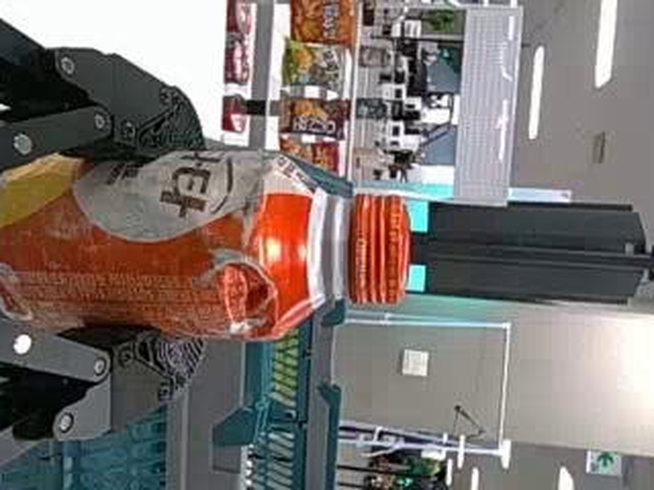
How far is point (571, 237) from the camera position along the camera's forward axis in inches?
54.59

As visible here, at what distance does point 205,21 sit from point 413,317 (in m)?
1.792

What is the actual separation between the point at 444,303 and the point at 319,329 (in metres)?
1.764

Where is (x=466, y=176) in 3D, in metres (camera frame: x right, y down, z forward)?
(0.507, -0.247, 1.562)

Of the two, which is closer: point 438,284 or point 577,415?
point 438,284

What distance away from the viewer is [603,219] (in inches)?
55.90

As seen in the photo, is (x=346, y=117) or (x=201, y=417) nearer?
(x=201, y=417)

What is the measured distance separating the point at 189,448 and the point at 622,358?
233.3 cm

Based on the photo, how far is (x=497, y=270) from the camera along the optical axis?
146.0 centimetres

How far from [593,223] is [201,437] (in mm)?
1496

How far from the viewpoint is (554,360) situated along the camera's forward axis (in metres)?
2.089

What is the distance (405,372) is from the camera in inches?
88.50

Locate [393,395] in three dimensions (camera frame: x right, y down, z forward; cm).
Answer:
(34.7, 77.9, 227.3)

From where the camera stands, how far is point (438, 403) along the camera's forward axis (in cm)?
222.2

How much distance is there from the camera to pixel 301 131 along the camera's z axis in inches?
62.25

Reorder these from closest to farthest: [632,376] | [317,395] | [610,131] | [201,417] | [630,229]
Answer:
[201,417] → [317,395] → [630,229] → [632,376] → [610,131]

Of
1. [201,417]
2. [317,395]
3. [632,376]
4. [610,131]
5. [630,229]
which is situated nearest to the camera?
[201,417]

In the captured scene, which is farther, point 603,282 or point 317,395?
point 603,282

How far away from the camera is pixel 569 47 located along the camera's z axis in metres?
4.681

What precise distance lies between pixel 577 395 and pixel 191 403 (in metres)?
2.314

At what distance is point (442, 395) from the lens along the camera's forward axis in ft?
7.268

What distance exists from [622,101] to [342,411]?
326.2 cm

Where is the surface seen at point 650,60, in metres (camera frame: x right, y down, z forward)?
(2.389, -1.368, 3.042)
